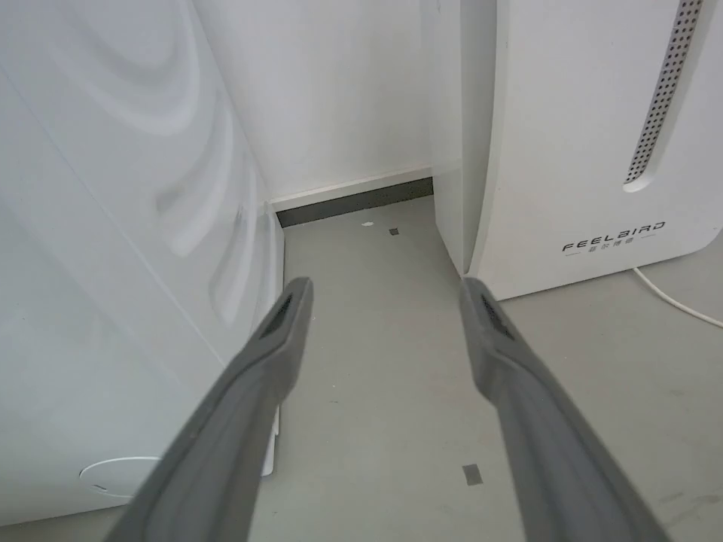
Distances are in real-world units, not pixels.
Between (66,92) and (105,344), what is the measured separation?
155 millimetres

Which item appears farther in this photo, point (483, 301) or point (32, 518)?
point (32, 518)

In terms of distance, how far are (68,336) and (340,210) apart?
23.98 inches

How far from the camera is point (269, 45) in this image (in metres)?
0.589

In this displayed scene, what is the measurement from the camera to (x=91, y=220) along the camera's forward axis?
0.724 ft

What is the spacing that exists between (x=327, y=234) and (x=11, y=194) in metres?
0.603

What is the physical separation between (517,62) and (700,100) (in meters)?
0.213

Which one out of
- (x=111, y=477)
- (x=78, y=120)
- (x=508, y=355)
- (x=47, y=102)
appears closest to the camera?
(x=508, y=355)

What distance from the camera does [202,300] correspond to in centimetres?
34.0

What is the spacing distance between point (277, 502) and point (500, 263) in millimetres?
392

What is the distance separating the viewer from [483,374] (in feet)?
0.290

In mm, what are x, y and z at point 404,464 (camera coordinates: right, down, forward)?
(49, 221, 421)

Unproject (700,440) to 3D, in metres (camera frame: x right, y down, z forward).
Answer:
(0.365, 0.184, 0.370)

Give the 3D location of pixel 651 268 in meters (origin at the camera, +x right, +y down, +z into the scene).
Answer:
(0.441, -0.004, 0.534)

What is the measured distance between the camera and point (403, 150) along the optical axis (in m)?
0.727

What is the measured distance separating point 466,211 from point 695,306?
13.78 inches

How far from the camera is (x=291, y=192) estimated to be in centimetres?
76.6

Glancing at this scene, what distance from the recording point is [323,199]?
77.4cm

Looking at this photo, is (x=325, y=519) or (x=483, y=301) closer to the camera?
(x=483, y=301)

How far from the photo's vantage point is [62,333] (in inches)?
8.95

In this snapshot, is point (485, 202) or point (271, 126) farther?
point (271, 126)

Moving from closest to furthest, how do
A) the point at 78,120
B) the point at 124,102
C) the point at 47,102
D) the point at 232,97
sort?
the point at 47,102, the point at 78,120, the point at 124,102, the point at 232,97

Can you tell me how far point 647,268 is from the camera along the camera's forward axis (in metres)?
0.535
